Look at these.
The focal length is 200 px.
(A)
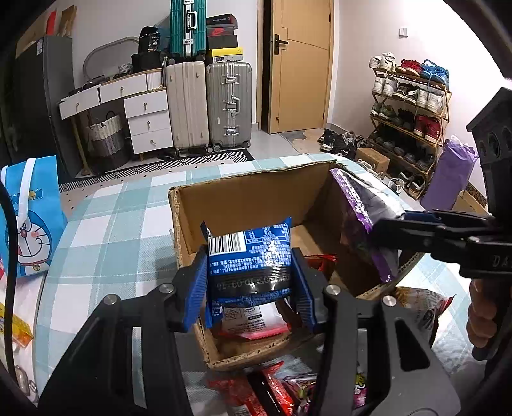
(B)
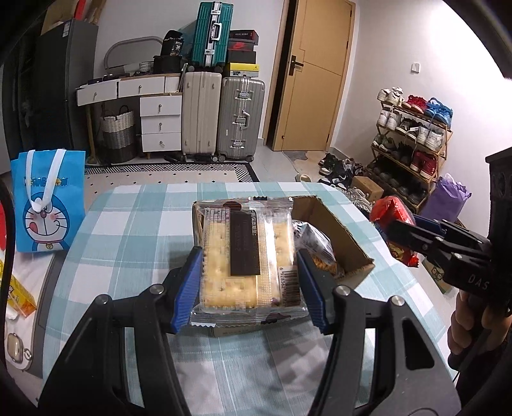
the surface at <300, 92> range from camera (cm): 257
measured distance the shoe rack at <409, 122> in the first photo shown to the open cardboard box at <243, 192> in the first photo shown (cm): 213
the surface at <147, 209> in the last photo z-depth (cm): 51
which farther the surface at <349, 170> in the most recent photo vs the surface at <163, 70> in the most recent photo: surface at <349, 170> in the most recent photo
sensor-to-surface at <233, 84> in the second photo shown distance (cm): 181
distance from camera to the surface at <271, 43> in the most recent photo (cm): 219
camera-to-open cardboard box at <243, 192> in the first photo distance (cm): 27
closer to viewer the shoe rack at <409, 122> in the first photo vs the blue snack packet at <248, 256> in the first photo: blue snack packet
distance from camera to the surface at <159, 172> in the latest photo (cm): 190
